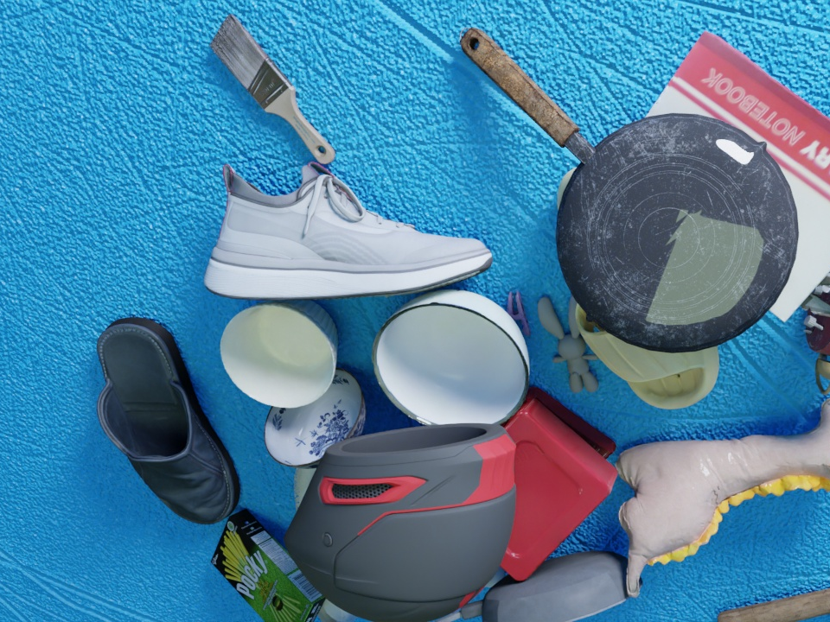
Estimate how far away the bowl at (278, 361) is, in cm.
80.7
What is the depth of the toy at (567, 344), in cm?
79.8
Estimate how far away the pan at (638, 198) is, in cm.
66.4
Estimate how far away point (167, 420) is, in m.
0.822
